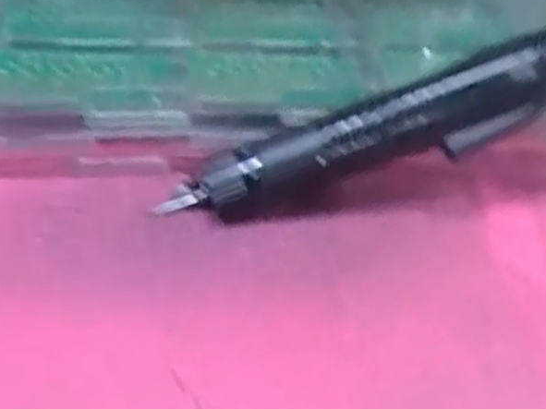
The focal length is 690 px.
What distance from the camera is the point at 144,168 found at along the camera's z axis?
1.240 ft

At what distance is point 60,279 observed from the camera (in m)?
0.338

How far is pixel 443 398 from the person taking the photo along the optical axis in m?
0.276

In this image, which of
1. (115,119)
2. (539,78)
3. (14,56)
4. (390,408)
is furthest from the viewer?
(14,56)

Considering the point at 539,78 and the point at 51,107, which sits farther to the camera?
the point at 51,107

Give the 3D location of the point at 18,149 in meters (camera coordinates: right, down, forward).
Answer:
(-0.135, -0.029, 0.372)

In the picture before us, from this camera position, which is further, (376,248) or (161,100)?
(161,100)

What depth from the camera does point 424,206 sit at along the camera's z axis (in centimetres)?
35.5

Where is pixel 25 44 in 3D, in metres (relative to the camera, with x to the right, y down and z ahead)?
(-0.150, -0.097, 0.428)

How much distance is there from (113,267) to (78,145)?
0.074 m

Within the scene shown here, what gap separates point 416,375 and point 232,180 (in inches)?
5.12

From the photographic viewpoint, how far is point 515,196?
1.204 feet

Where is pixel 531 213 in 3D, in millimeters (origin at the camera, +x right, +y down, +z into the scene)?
(135, 5, 358)

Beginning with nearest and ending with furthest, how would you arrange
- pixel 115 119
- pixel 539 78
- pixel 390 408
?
pixel 390 408 → pixel 539 78 → pixel 115 119

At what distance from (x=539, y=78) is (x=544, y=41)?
19mm

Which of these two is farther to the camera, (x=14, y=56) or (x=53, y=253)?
(x=14, y=56)

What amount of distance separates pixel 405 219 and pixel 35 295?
18.3cm

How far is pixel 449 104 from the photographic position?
1.079 feet

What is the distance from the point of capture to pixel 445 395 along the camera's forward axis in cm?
27.7

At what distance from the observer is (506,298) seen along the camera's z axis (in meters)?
0.308

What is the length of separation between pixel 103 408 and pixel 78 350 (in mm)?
35

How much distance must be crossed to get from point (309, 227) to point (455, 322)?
8.8 centimetres

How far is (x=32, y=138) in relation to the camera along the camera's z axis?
1.217 ft
